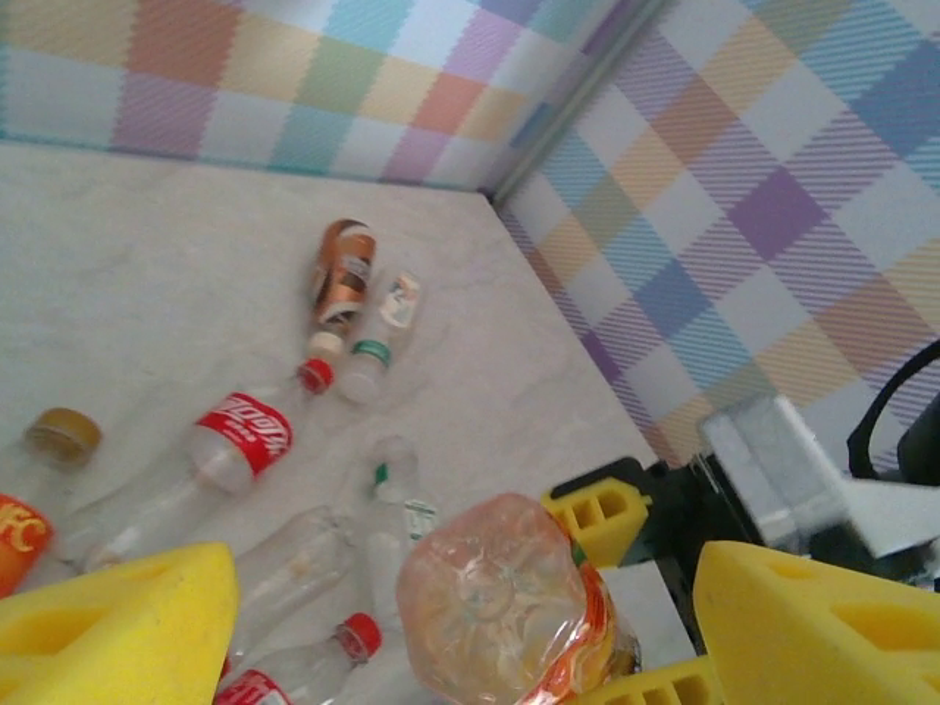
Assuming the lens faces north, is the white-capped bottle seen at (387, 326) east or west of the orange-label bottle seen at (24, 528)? east
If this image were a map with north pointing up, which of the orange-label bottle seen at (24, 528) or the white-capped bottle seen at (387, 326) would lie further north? the white-capped bottle
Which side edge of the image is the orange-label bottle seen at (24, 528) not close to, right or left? right
